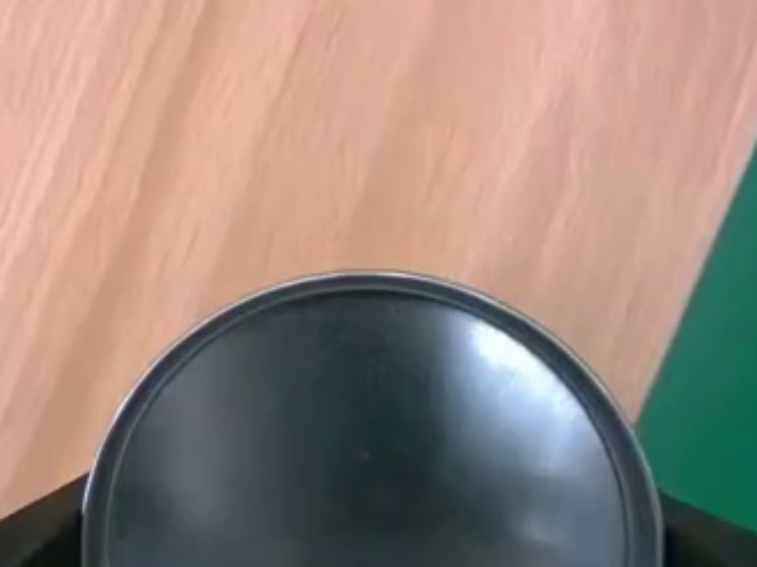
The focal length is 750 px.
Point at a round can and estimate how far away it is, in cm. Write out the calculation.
Position in the image: (370, 522)
Edge pixels: (86, 525), (659, 525)
Size in pixels = 659 - 86 = 573 px
Actual size ≈ 6.5 cm
Distance from the camera = focal length · actual size / size in pixels = 750 · 6.5 / 573 = 8.5 cm
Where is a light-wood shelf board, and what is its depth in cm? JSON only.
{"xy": [301, 136], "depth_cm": 17.6}
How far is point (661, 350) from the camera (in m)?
0.17
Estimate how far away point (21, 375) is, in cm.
19.1
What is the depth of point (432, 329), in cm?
8.7
